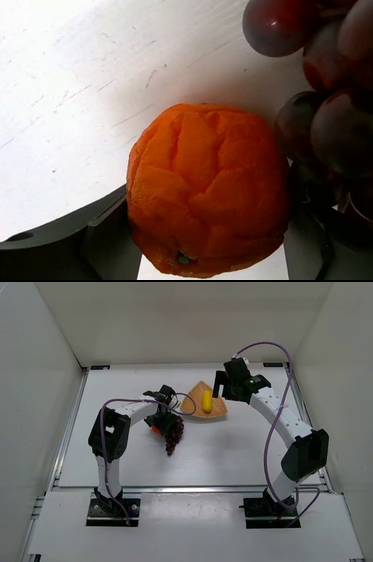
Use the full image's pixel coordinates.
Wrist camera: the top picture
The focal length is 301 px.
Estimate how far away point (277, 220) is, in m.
0.098
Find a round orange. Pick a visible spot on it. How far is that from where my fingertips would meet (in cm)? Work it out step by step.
Where the fingertips would meet: at (214, 183), depth ≈ 14.9 cm
Round orange: at (209, 189), depth ≈ 9.4 cm
Ahead = object depth − fingertip depth = 9.4 − 14.9 = -5.5 cm
Right of the fingertips ≈ 0.0 cm
Down from the fingertips ≈ -0.4 cm
Total distance = √(ahead² + right² + down²) = √((-5.5)² + 0.0² + (-0.4)²) = 5.5 cm
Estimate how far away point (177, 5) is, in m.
0.107
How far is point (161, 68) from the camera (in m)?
0.124
